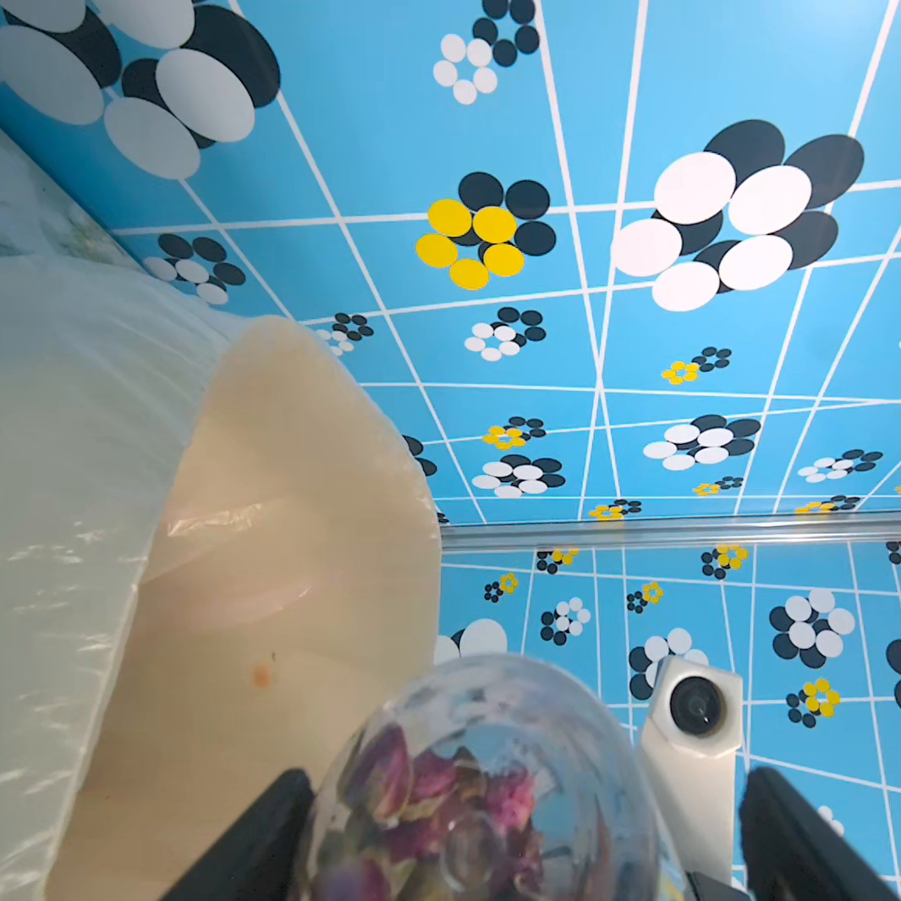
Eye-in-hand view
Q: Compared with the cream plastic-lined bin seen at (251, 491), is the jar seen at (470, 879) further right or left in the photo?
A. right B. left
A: A
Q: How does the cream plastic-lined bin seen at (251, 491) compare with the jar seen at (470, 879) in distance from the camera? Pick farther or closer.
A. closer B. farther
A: B
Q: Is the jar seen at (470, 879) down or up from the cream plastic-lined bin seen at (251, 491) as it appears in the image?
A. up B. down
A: B
